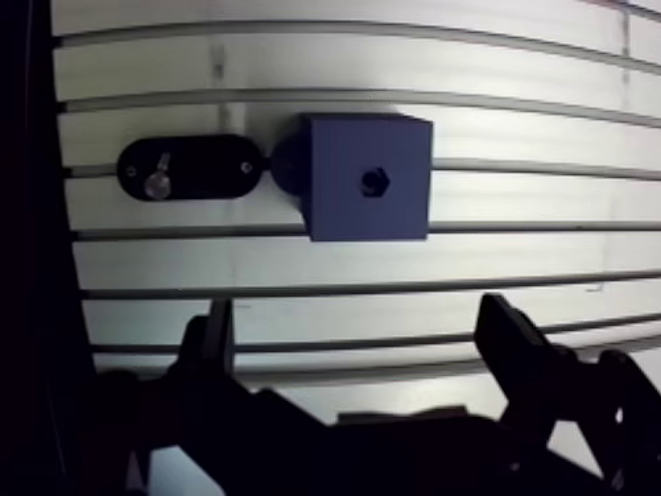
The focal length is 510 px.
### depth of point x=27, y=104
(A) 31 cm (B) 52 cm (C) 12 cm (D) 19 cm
A

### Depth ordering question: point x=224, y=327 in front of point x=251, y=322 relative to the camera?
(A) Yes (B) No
A

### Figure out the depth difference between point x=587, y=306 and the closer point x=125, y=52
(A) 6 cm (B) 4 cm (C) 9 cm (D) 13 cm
D

